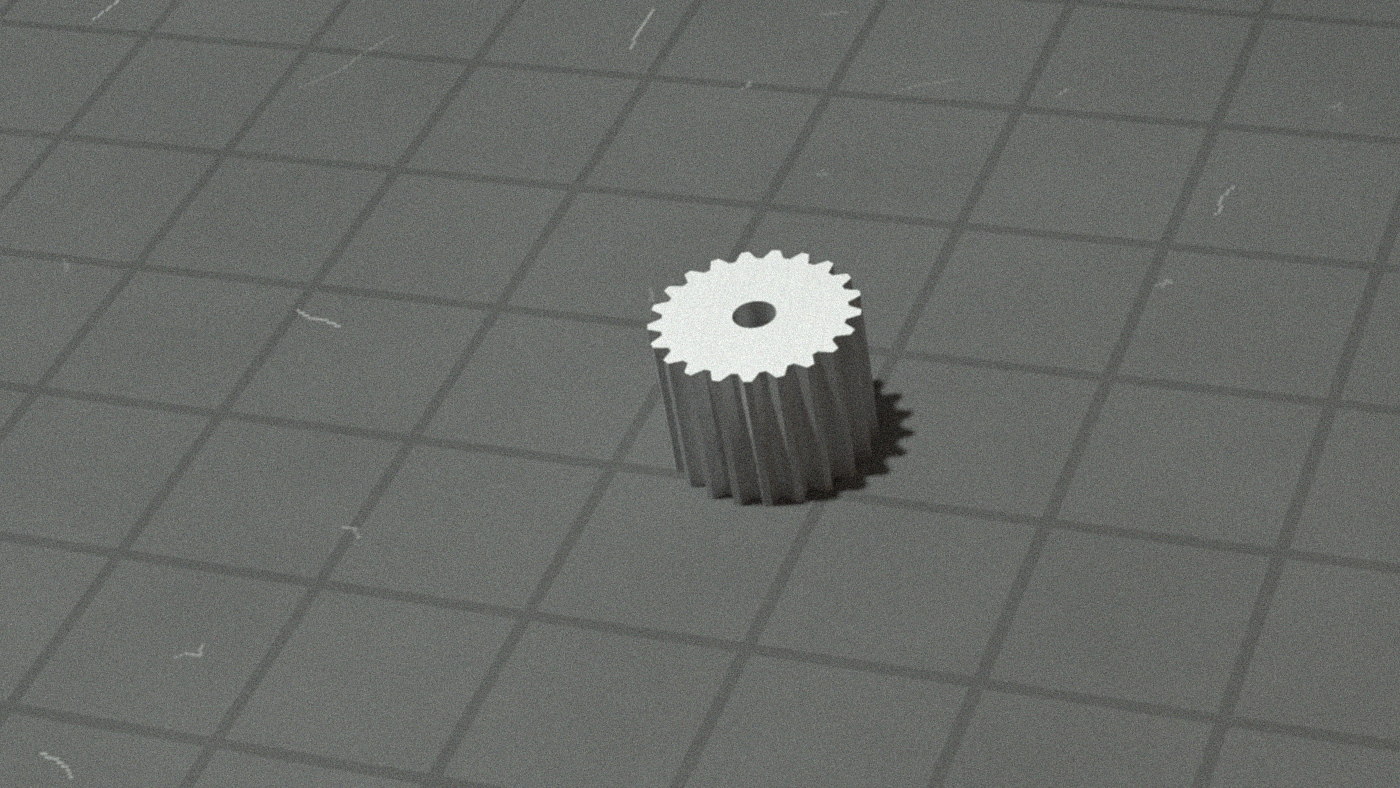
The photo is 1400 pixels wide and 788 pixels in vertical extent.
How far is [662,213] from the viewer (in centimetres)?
50.0

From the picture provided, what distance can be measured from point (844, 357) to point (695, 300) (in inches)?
0.89

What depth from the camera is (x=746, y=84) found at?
0.52m

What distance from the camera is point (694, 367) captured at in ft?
1.42

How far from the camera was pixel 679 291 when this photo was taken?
44.7 cm

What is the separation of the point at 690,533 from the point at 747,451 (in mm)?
13

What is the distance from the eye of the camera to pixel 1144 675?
40.7 centimetres

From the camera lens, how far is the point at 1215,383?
44.9 cm

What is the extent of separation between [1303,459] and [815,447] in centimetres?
6.4

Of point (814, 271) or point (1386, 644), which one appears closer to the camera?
point (1386, 644)

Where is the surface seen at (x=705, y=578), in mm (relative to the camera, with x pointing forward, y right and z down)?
(433, 1, 24)

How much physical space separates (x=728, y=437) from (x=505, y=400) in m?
0.05

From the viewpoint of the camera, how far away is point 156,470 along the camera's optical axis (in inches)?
18.41

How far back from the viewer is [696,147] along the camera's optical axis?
512mm

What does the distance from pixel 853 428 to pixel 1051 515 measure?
30 millimetres

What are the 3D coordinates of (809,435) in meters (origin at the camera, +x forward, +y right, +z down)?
(0.438, 0.014, 0.005)

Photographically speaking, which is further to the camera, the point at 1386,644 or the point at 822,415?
the point at 822,415

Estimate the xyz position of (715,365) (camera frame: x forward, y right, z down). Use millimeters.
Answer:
(433, 2, -4)

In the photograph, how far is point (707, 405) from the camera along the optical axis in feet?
1.43

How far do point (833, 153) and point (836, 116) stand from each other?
10mm
